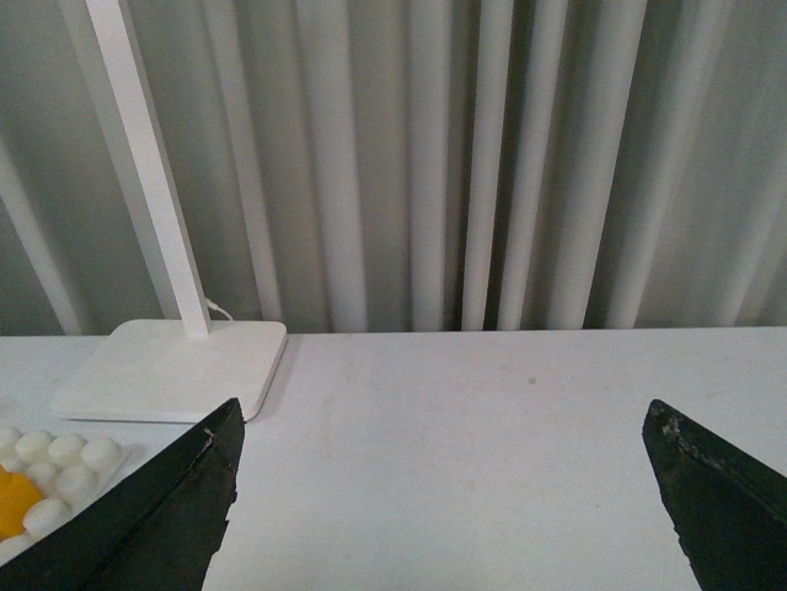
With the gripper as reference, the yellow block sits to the left.
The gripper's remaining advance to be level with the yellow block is 16.2 centimetres.
